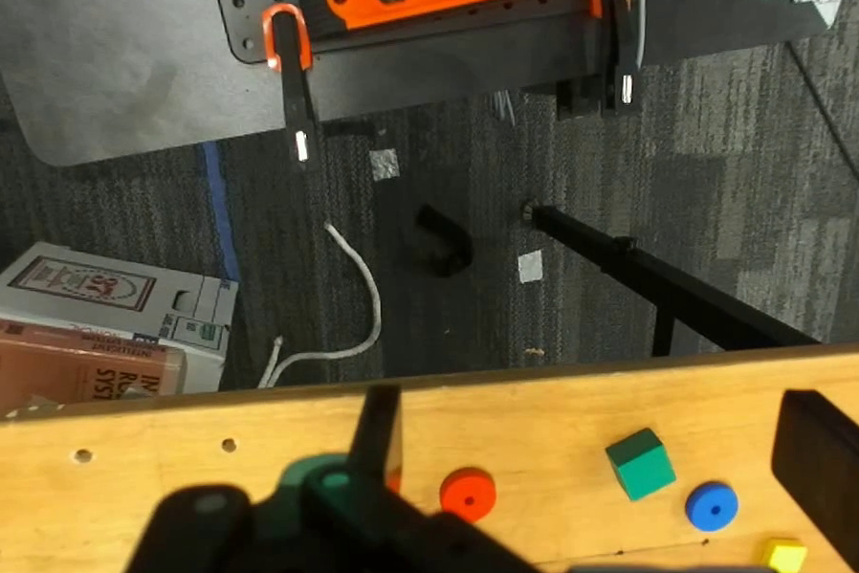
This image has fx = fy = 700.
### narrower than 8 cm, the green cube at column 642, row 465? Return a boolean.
true

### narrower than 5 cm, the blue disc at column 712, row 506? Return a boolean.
true

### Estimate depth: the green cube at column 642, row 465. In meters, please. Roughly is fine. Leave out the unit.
0.46

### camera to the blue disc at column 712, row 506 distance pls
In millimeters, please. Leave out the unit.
501

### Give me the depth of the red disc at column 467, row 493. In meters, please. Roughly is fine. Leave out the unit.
0.45

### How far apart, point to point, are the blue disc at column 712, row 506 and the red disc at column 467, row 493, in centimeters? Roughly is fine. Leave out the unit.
18

